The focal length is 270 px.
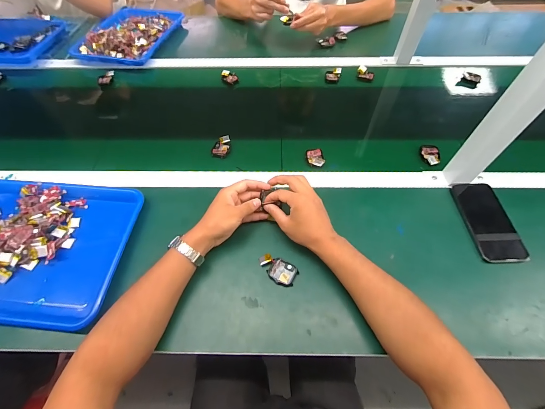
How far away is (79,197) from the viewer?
521mm

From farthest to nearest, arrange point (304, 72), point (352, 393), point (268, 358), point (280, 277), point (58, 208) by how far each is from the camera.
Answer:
point (304, 72), point (268, 358), point (352, 393), point (58, 208), point (280, 277)

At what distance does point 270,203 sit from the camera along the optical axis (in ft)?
1.524

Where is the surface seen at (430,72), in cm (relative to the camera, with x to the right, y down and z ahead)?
(45.5, -38.1, 77.7)

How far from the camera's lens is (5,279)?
0.441 meters

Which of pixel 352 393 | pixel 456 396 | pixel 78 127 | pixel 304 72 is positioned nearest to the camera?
pixel 456 396

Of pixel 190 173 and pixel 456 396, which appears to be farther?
pixel 190 173

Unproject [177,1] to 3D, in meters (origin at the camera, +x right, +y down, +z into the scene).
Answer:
(-0.686, -1.474, 1.954)

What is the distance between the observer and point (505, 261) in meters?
0.452

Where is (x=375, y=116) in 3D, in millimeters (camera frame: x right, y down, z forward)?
(357, -305, 934)

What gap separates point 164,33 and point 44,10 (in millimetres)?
548

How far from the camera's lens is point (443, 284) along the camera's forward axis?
44.9cm

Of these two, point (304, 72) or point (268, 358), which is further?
point (304, 72)

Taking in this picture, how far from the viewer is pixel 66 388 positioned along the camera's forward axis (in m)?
0.309

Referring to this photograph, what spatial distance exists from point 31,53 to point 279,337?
1009mm

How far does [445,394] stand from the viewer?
30.9 centimetres

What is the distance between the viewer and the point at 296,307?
0.423 m

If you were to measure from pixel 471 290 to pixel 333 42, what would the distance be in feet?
2.463

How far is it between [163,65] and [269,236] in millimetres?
636

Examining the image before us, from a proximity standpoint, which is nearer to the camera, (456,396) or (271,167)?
(456,396)

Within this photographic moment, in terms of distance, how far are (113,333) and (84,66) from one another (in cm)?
82.6

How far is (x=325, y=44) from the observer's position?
2.674ft

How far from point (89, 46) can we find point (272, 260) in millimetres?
825
